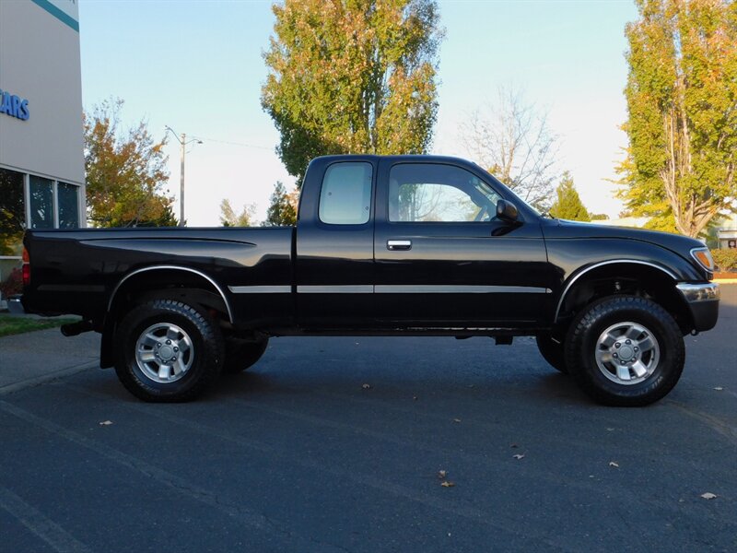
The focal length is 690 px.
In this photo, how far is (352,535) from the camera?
321 centimetres

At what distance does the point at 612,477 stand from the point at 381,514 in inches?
56.5

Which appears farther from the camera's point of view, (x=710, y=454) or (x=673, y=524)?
(x=710, y=454)

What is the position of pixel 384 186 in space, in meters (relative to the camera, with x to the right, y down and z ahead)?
(0.14, -0.79, 6.08)

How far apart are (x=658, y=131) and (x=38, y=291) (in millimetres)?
31240

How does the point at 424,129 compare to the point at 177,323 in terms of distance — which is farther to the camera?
the point at 424,129

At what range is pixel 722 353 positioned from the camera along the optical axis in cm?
858

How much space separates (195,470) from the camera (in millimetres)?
4125

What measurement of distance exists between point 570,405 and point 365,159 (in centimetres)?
276

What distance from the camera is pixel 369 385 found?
265 inches

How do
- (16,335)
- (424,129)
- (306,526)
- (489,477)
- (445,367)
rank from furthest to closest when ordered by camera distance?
(424,129) → (16,335) → (445,367) → (489,477) → (306,526)

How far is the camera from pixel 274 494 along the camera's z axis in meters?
3.72

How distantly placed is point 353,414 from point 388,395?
0.75m

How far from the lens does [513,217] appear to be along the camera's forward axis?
5.76m

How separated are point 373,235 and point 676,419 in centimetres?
280

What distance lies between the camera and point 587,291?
19.9 feet

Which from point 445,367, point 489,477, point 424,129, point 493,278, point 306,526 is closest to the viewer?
point 306,526

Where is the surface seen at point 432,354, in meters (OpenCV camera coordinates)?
(0.81, 0.99, 8.77)

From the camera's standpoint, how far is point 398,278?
586cm

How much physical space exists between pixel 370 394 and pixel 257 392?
1.07m

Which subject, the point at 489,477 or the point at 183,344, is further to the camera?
the point at 183,344

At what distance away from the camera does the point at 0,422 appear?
529 cm

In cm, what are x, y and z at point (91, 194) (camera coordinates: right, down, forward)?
(-1087, -320, 2719)
